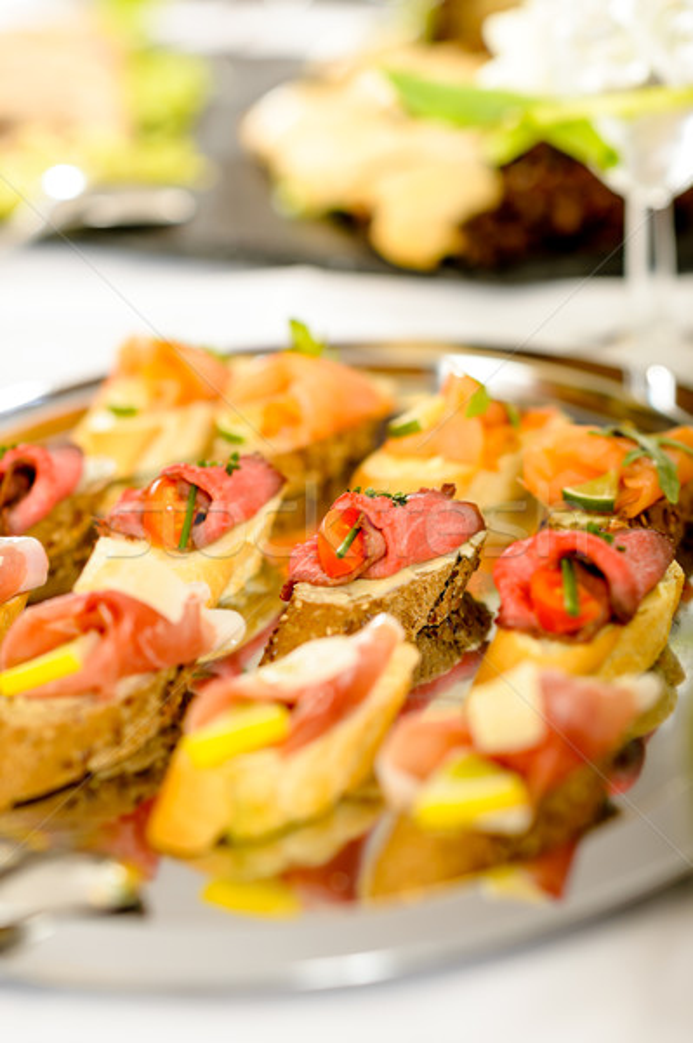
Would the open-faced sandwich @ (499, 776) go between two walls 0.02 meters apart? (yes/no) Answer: No.
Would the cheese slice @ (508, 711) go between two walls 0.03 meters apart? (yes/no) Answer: Yes.
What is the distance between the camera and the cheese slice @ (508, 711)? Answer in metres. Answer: 0.412 meters.
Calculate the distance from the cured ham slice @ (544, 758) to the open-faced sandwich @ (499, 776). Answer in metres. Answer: 0.010 meters.
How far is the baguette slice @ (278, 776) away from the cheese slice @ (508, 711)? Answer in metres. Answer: 0.052 meters.
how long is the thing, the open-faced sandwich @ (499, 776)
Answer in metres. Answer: 0.073 meters.
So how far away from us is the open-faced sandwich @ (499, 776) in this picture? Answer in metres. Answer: 0.402 meters.
